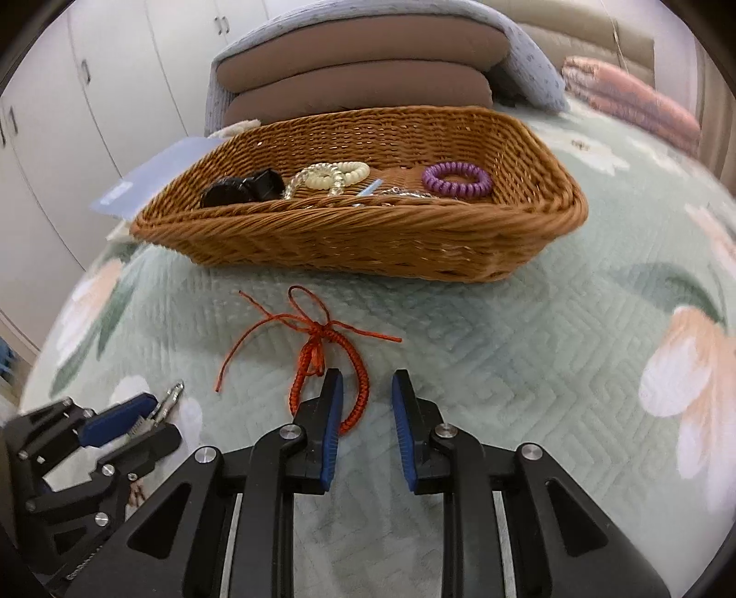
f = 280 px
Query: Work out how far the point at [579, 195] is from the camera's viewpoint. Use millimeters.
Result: approx. 90mm
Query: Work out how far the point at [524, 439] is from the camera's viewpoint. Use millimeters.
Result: approx. 96mm
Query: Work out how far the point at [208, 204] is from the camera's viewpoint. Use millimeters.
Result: approx. 167mm
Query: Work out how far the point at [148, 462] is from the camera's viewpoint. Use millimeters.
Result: approx. 90mm
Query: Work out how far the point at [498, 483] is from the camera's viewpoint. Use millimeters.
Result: approx. 63mm
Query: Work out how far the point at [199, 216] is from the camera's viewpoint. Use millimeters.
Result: approx. 124mm
